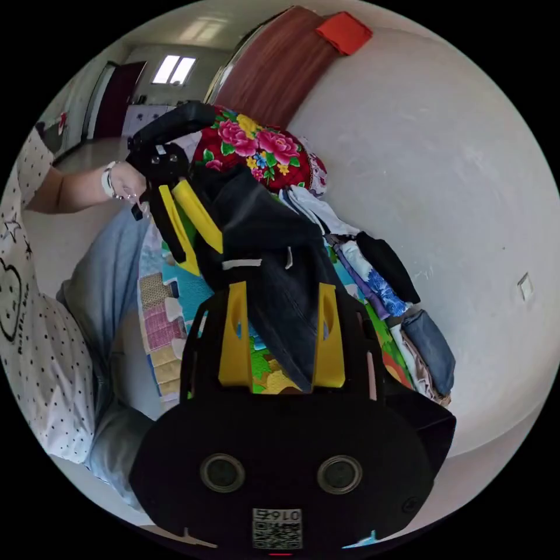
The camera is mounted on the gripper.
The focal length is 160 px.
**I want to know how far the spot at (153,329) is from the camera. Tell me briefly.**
Somewhere near 26.6 cm.

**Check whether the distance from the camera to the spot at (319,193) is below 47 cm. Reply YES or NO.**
NO

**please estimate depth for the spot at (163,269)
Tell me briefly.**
Close to 32.2 cm.

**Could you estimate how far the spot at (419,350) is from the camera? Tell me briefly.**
52.6 cm or so.

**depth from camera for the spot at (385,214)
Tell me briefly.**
Roughly 91.5 cm from the viewpoint.

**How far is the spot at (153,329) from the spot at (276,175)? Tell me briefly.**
97.4 cm

